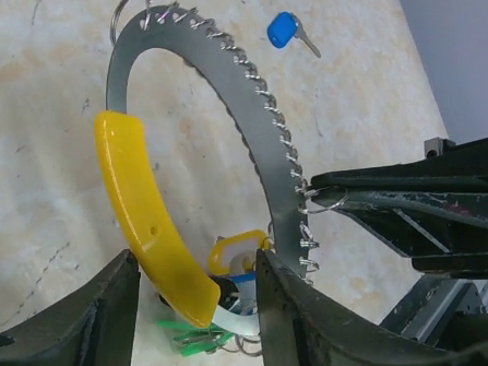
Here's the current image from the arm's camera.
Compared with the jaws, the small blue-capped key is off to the right.
